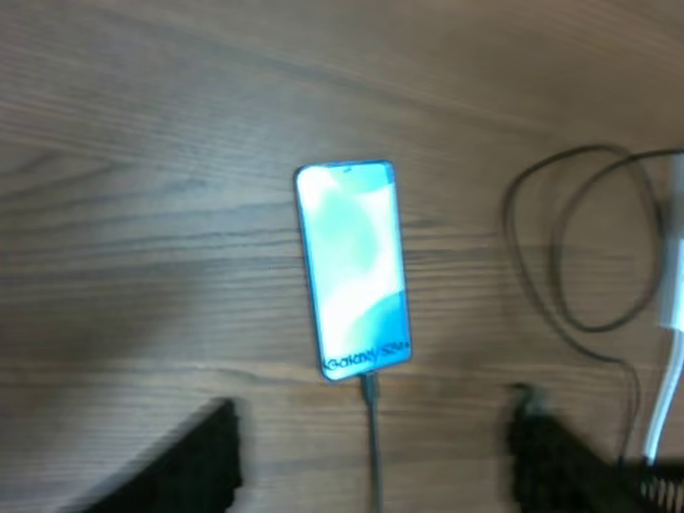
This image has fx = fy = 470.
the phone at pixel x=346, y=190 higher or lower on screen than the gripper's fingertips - Higher.
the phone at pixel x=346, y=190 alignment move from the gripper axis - Left: 10 mm / down: 32 mm.
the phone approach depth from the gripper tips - 251 mm.
